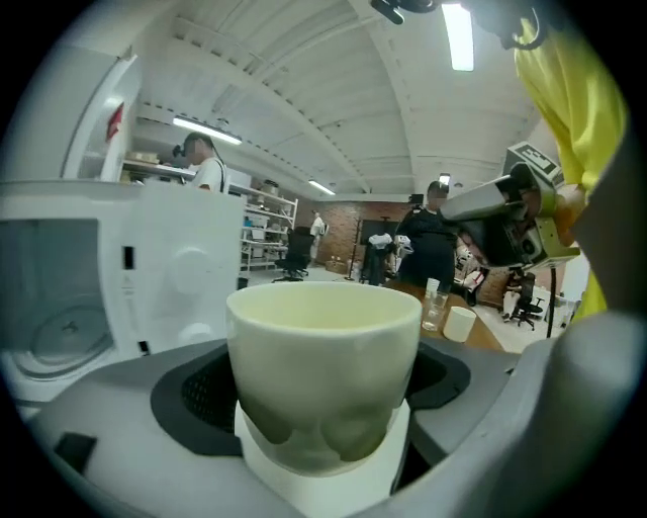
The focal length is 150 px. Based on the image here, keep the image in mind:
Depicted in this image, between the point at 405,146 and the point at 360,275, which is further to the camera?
the point at 360,275

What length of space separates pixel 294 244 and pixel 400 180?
10.949 ft

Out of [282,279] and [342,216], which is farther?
[342,216]

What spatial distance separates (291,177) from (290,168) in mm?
455

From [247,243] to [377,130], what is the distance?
3.251 m

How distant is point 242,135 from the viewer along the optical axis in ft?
7.993

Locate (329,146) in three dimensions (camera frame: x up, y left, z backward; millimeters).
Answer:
(2254, -122, -2619)

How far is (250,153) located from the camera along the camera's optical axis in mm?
2942

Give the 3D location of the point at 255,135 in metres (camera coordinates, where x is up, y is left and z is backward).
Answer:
(2.564, 1.386, -2.469)

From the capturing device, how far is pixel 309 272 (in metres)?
4.266

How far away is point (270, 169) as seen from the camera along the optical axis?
3.718m

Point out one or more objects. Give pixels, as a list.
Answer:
- microwave (152, 272)
- turntable (63, 335)
- cup (325, 374)

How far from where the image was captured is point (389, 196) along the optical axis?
14.578ft

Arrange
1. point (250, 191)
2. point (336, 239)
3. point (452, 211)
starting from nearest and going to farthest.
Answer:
1. point (452, 211)
2. point (250, 191)
3. point (336, 239)

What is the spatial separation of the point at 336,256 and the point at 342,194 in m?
2.263

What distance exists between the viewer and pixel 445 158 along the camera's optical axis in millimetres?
2139

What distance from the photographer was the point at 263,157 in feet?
10.439

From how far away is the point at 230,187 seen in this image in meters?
2.770
